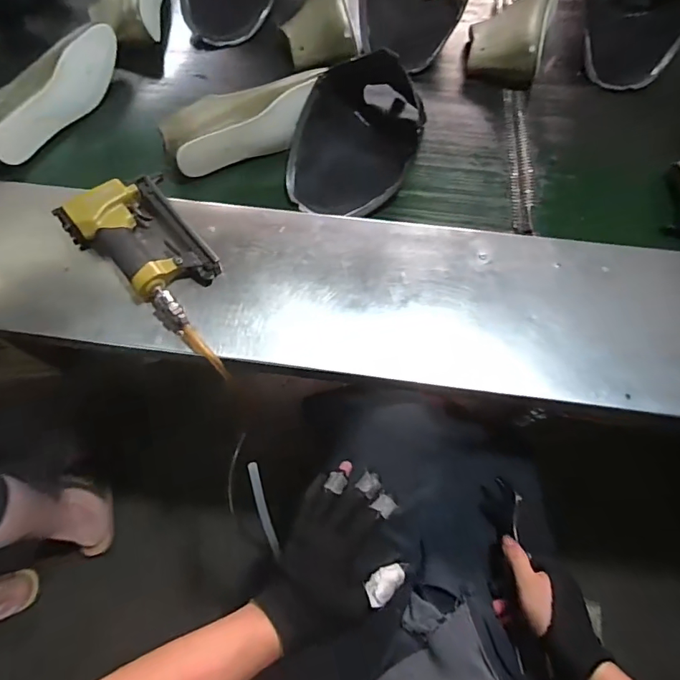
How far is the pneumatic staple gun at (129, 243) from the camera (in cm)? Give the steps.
Edges: (66, 200), (188, 323)
Real size ≈ 22.2 cm
Apparent size = sqrt((188 - 66)^2 + (323 - 200)^2) = 173 px
Focal length ≈ 470 px
Depth = focal length * real size / apparent size = 470 * 22.2 / 173 = 60.3 cm
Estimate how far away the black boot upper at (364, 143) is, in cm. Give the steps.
Edges: (364, 54), (363, 216)
Real size ≈ 24.6 cm
Apparent size = sqrt((364 - 363)^2 + (216 - 54)^2) = 162 px
Depth = focal length * real size / apparent size = 470 * 24.6 / 162 = 71.4 cm
